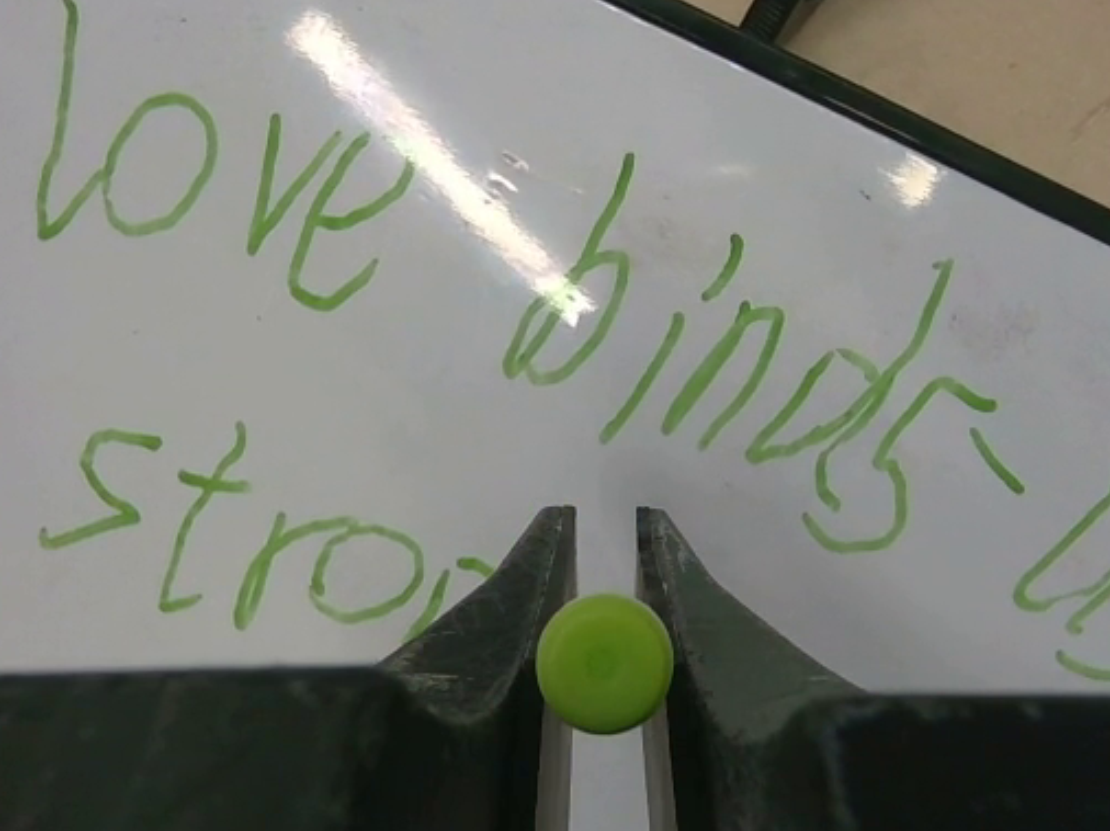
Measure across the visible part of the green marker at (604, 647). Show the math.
Physical size ~ 1.4 cm
Edge pixels: (604, 593), (604, 733)
Apparent size = 733 - 593 = 140 px
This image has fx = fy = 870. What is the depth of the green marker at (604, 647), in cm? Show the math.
Depth = focal length * physical size / apparent size = 870 * 1.4 / 140 = 8.7 cm
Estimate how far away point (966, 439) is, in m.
0.173
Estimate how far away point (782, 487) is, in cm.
17.9
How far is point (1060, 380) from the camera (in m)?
0.169
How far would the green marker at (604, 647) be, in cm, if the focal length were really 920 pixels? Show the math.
Depth = focal length * physical size / apparent size = 920 * 1.4 / 140 = 9.2 cm
